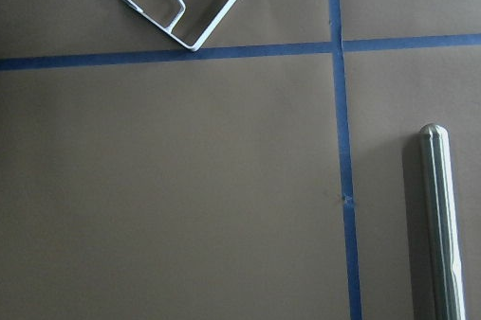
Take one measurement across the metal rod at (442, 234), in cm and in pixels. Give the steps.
Actual size ≈ 2.3 cm
Edges: (430, 235), (457, 233)
Size in pixels = √((457 - 430)² + (235 - 233)²) = 27 px
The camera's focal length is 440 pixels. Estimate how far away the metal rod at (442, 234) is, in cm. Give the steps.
Depth = focal length × actual size / size in pixels = 440 × 2.3 / 27 = 37.5 cm
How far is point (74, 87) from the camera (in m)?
0.37
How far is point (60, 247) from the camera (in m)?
0.36
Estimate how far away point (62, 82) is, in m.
0.37
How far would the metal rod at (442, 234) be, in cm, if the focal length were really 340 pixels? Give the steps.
Depth = focal length × actual size / size in pixels = 340 × 2.3 / 27 = 29.0 cm
